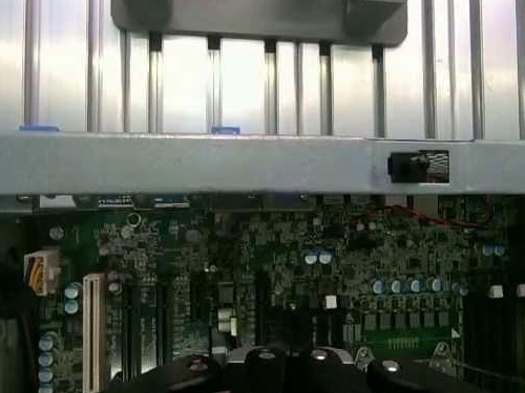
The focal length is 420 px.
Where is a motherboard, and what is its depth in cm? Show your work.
Pixel: (365, 276)
Edge pixels: (39, 310), (501, 279)
Span in the image = √((501 − 39)² + (310 − 279)²) = 463 px
Actual span ≈ 30.1 cm
Distance from the camera = focal length × actual span / span in the image = 420 × 30.1 / 463 = 27.3 cm
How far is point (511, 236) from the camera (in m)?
0.290
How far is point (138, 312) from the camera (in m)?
0.252
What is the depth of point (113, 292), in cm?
24.8
